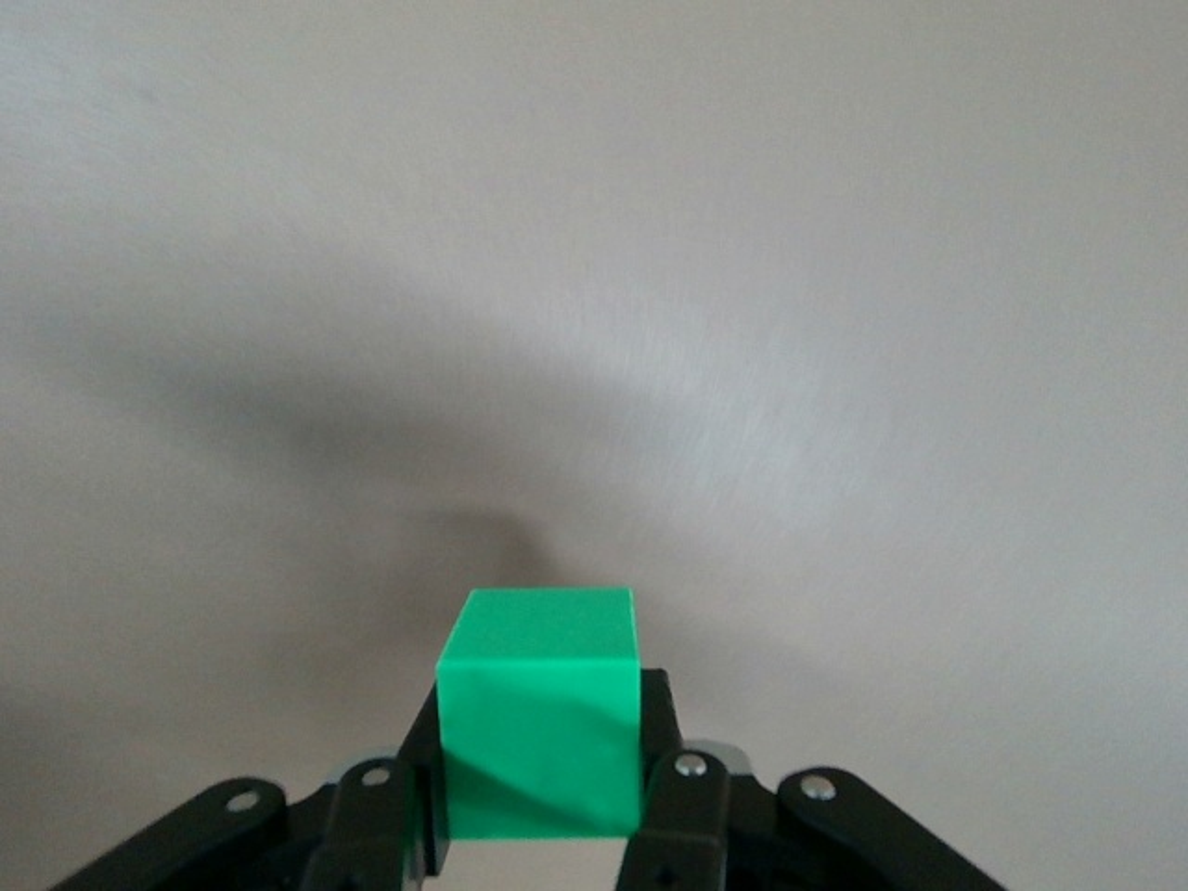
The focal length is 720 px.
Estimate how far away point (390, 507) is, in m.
0.22
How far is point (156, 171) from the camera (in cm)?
21.0
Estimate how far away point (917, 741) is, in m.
0.23
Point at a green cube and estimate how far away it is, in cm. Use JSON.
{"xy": [539, 669], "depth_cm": 12.6}
